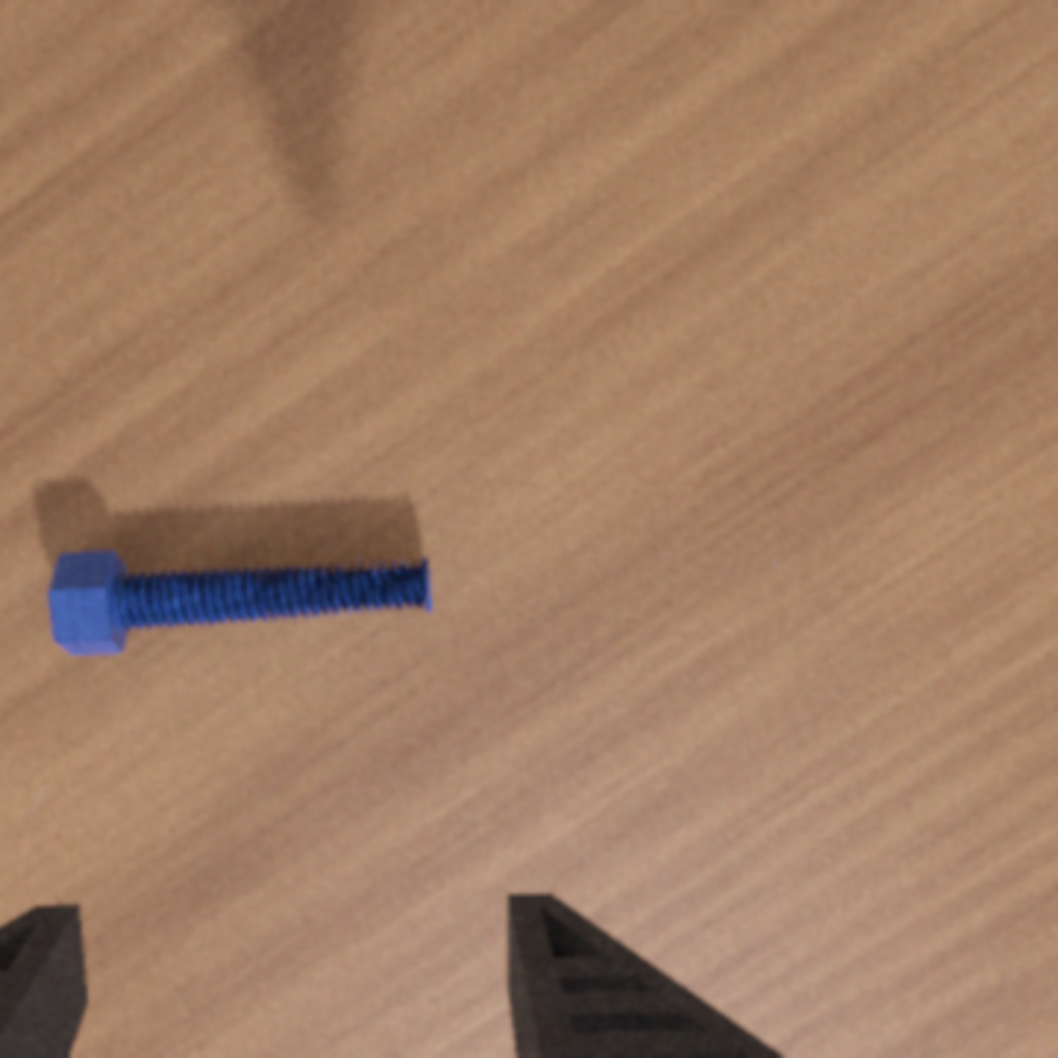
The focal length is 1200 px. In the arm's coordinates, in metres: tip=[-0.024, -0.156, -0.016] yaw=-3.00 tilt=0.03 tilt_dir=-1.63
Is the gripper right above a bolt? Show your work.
Bolt: pixel (121, 601)
Spot straight below the gripper: (332, 689)
Error right in the picture ~ -0.027 m
Error up in the picture ~ 0.017 m
Picture right, in the arm's axes = (cos(yaw), sin(yaw)) = (cos(-3.00), sin(-3.00)) = (-0.990, -0.141)
Picture up, in the arm's axes = (-sin(yaw), cos(yaw)) = (0.141, -0.990)
Move = error right * picture right + error up * picture up = -0.027 * (-0.990, -0.141) + 0.017 * (0.141, -0.990) = (0.029, -0.013) m
Goal = tip + move = (-0.024, -0.156) + (0.029, -0.013) = (0.005, -0.169) m
Distance to move = sqrt(0.029**2 + (-0.013)**2) = 0.032 m
Lined up (within 0.02 m)? 0.032 >= 0.02, so no
